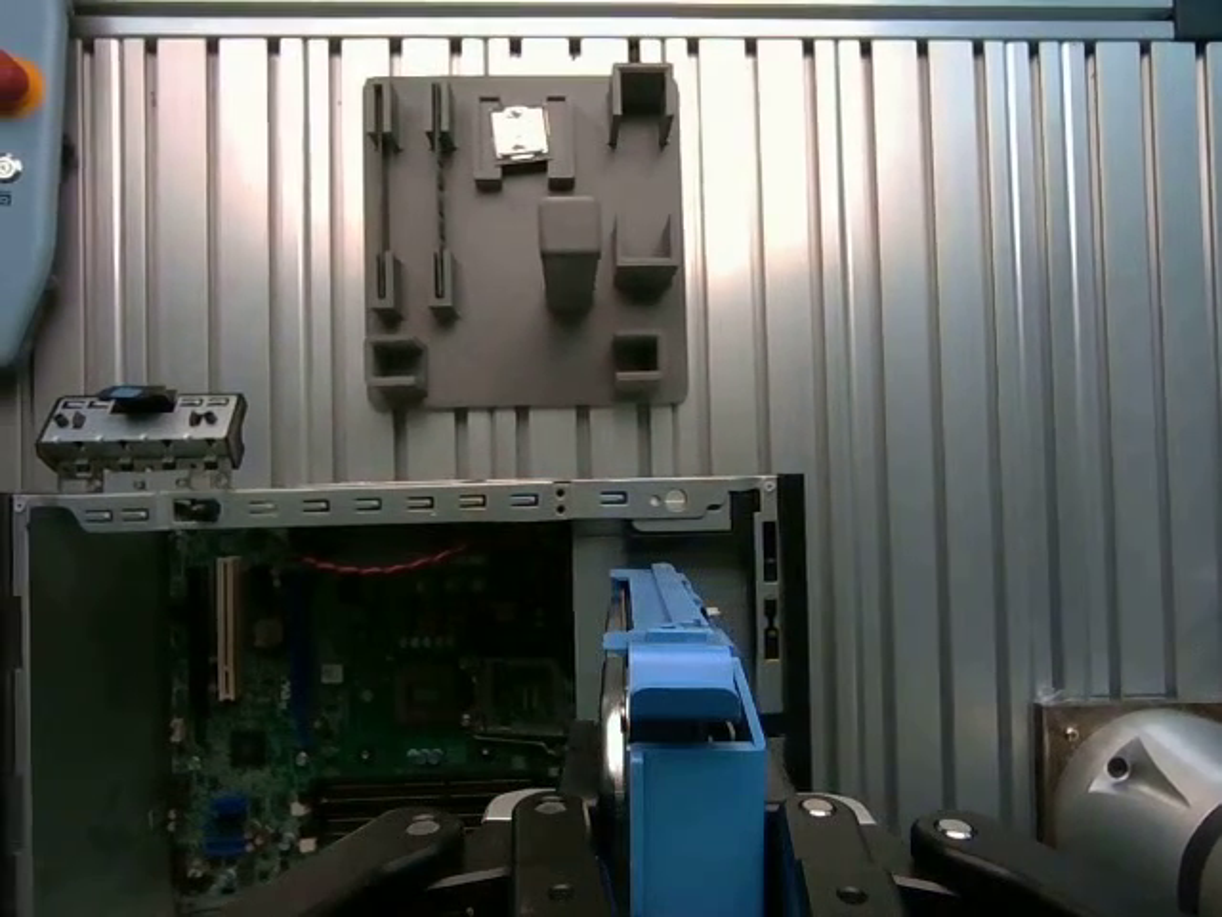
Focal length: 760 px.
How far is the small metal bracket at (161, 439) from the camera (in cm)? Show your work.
Real span ≈ 9.2 cm
Edge pixels: (39, 439), (241, 439)
Span in the image = 241 - 39 = 202 px
Depth = focal length × real span / span in the image = 760 × 9.2 / 202 = 34.6 cm
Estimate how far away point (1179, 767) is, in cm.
45.3
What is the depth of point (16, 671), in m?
0.313
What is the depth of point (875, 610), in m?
0.504
